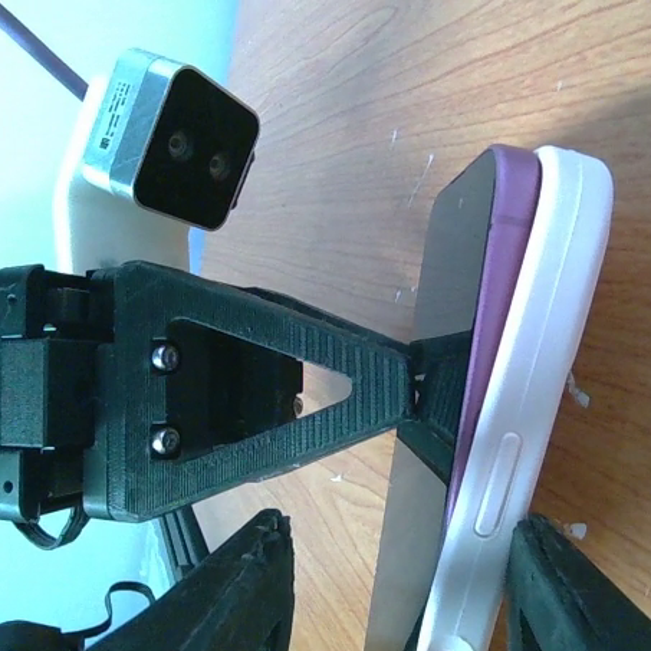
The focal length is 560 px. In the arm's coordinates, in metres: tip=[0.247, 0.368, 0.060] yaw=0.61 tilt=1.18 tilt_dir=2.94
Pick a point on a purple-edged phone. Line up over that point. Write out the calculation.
Purple-edged phone: at (480, 219)
Where the gripper would land: (441, 531)
Offset right in the picture ≈ 0.015 m
Offset up in the picture ≈ 0.054 m
Picture right, in the arm's axes = (cos(yaw), sin(yaw)) = (cos(0.61), sin(0.61)) = (0.820, 0.573)
Picture up, in the arm's axes = (-sin(yaw), cos(yaw)) = (-0.573, 0.820)
Move = offset right × picture right + offset up × picture up = 0.015 × (0.820, 0.573) + 0.054 × (-0.573, 0.820) = (-0.019, 0.053) m
Goal = tip + move = (0.247, 0.368) + (-0.019, 0.053) = (0.228, 0.421) m
Length of the move = √((-0.019)² + 0.053²) = 0.056 m
Lined up before the move (within 0.02 m)? 0.056 ≥ 0.02, so no
